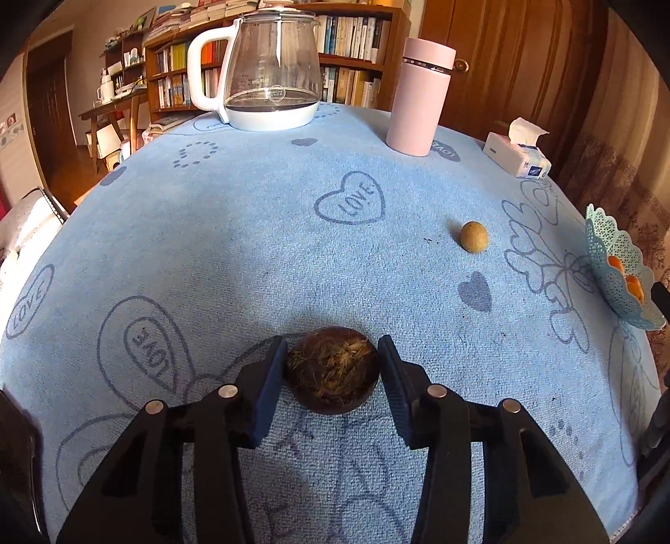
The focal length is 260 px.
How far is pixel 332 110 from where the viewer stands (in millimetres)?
391

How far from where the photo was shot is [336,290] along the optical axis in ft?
0.504

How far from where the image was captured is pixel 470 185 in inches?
10.67

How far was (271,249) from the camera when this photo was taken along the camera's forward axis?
0.549 feet

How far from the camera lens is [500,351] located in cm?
13.6

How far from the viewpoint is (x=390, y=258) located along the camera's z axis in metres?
0.177

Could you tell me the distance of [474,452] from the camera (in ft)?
0.311

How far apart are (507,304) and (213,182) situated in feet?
0.883

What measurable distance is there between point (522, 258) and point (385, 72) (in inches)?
36.36

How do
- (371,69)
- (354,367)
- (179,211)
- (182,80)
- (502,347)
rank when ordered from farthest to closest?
(182,80), (371,69), (179,211), (502,347), (354,367)

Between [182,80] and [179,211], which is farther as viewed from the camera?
[182,80]

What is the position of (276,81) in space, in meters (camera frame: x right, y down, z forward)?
(-0.075, -0.258, 0.265)

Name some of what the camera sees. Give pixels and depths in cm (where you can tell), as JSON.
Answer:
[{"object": "pink flask", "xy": [419, 96], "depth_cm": 24.4}, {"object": "glass kettle", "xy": [267, 71]}, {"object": "tissue box", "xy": [519, 155], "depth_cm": 31.4}, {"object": "small tan fruit", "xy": [473, 237], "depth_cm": 18.3}, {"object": "basket", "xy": [616, 260]}]

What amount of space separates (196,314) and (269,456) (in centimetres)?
8.5

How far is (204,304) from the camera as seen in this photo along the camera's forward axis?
0.135 metres

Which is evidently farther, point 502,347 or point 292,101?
point 292,101

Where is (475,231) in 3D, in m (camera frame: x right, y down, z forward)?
(0.115, -0.036, 0.183)

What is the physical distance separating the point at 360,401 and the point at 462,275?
0.412 feet
